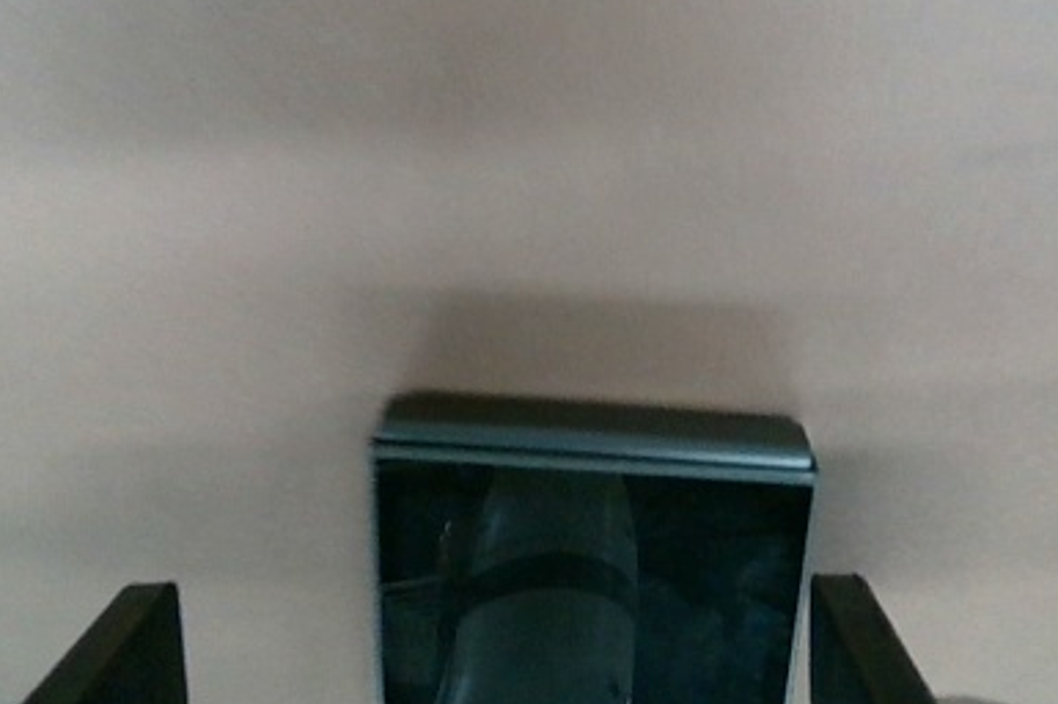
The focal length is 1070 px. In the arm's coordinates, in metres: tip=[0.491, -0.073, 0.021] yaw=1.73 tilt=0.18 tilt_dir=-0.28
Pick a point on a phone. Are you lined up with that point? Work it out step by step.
Phone: pixel (589, 650)
Going straight down, the gripper lands at: (506, 551)
Gap right in the image: about 0.014 m
Gap up in the image: about -0.018 m
Image right, in the arm's axes = (cos(yaw), sin(yaw)) = (cos(1.73), sin(1.73)) = (-0.159, 0.987)
Image up, in the arm's axes = (-sin(yaw), cos(yaw)) = (-0.987, -0.159)
Move = gap right * image right + gap up * image up = 0.014 * (-0.159, 0.987) + (-0.018) * (-0.987, -0.159) = (0.016, 0.017) m
New position = tip + move = (0.491, -0.073) + (0.016, 0.017) = (0.507, -0.056) m
Distance to move = sqrt(0.016^2 + 0.017^2) = 0.023 m
Lined up (within 0.02 m)? 0.023 >= 0.02, so no
